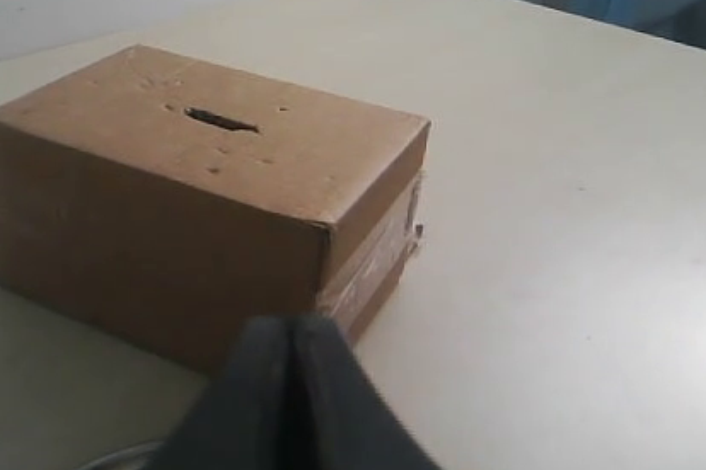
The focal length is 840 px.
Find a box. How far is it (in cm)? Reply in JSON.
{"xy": [174, 200], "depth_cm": 37.3}
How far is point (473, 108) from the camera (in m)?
0.712
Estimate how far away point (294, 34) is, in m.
0.847
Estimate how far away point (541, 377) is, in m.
0.426
